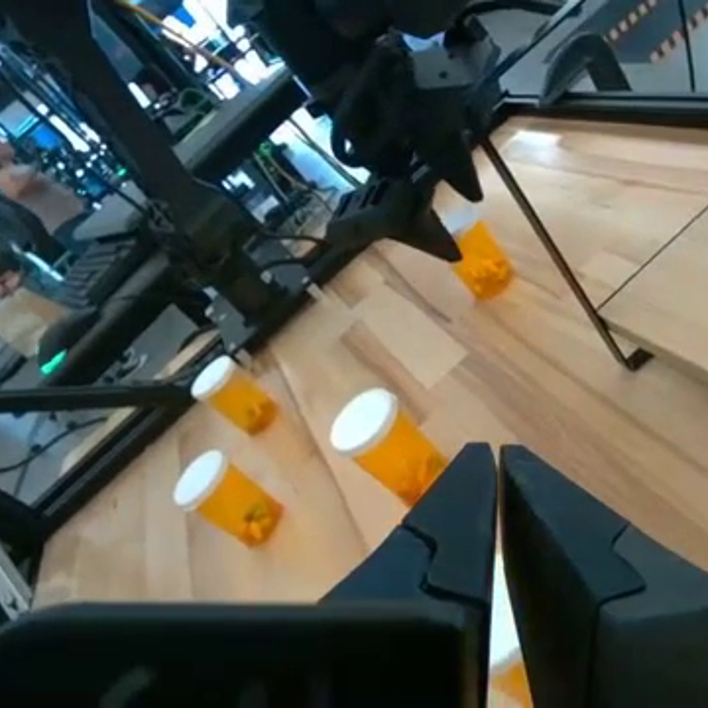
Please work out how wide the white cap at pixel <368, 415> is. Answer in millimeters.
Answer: ~45 mm.
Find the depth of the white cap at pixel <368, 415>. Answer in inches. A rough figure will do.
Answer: ~14 in.
